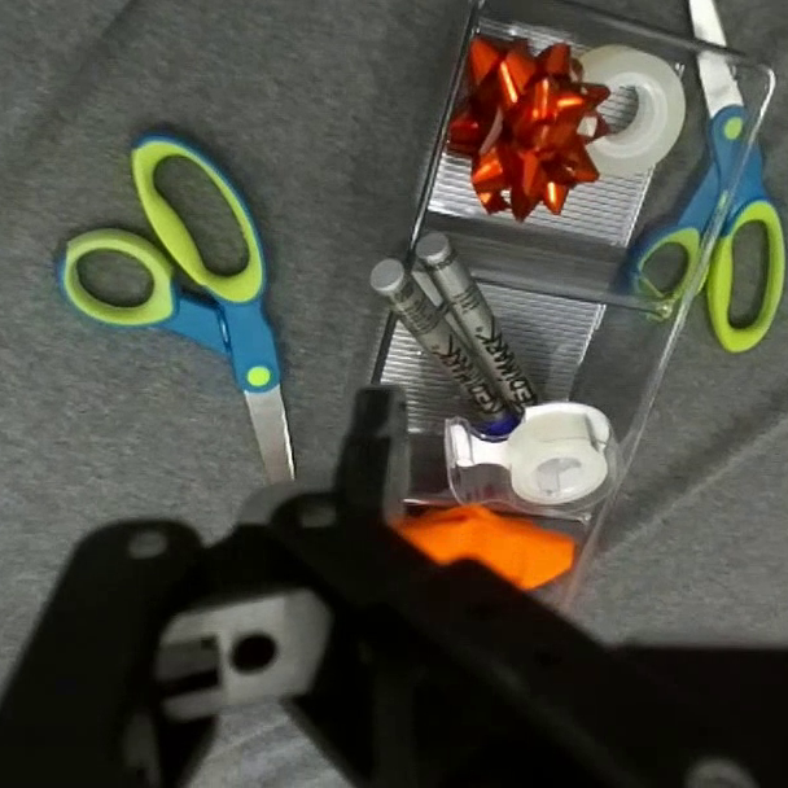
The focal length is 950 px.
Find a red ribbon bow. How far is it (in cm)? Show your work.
Pixel: (529, 126)
Opposite edges: (510, 212), (547, 47)
Apparent size = sqrt((547 - 510)^2 + (212 - 47)^2) = 169 px
Actual size: about 6.3 cm
Distance from the camera = focal length * actual size / apparent size = 950 * 6.3 / 169 = 35.4 cm
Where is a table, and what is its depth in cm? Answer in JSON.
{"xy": [49, 51], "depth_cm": 35.8}
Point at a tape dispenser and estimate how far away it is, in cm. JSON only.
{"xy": [557, 438], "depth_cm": 42.6}
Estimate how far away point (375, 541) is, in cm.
11.1
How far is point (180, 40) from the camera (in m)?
0.369
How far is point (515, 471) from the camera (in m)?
0.431
